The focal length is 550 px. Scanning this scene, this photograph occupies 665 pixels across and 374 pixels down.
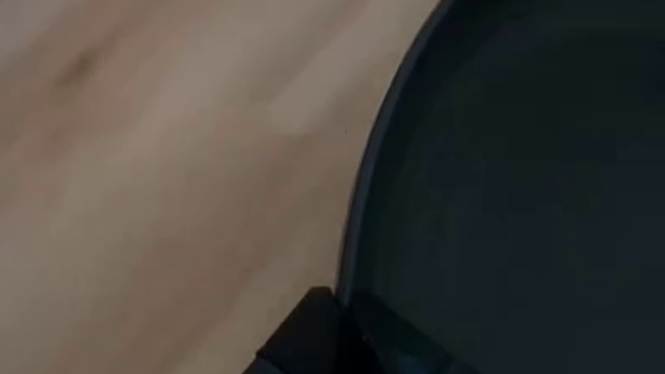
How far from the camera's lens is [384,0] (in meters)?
0.278

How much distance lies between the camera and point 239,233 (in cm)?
22.9

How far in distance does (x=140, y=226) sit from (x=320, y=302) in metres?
0.143

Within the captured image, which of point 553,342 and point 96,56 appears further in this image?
point 96,56

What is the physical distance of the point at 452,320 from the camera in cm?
12.2

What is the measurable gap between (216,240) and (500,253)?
0.130 meters

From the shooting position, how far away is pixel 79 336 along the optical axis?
20.1 cm

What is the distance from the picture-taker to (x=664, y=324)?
140 millimetres

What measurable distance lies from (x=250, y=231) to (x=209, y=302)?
1.34 inches

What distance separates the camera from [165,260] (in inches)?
8.53

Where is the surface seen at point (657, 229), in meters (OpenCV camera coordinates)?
(0.083, 0.011, 0.144)

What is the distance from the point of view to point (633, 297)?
0.455 ft

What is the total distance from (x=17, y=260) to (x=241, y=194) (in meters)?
0.092

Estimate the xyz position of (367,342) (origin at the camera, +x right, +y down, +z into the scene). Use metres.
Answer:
(0.005, 0.023, 0.081)

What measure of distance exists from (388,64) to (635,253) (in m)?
0.157

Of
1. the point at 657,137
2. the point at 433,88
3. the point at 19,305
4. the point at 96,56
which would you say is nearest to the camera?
the point at 433,88

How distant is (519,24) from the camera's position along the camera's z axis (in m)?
0.139

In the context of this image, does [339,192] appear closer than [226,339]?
No

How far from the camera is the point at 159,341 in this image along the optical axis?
0.209 meters

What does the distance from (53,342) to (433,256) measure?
6.10 inches

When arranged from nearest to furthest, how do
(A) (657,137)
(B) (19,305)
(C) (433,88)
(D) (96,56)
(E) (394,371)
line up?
(E) (394,371)
(C) (433,88)
(A) (657,137)
(B) (19,305)
(D) (96,56)

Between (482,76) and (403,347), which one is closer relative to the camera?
(403,347)

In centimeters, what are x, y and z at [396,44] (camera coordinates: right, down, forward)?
(3.0, -6.9, 27.4)
